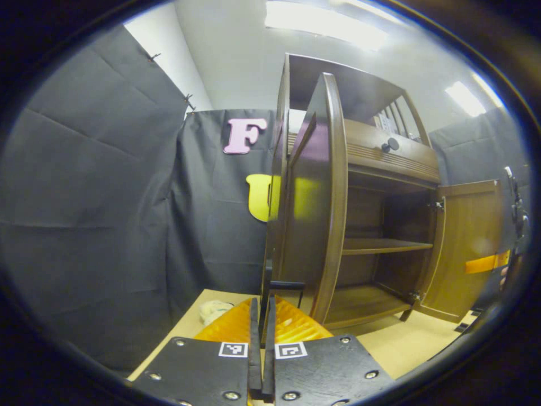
The z-distance from the camera to the plush slipper at pixel (213,309) is 534 mm.
The distance between the lens and the surface at (206,119) is 1269 mm.
A string stretched from the plush slipper at pixel (213,309) to the surface at (385,108) would measure 1312 mm.
The real-world distance between the surface at (178,215) and the surface at (236,197) is approximately 403 mm.
The distance from the camera to the surface at (178,215) is 1045 mm.
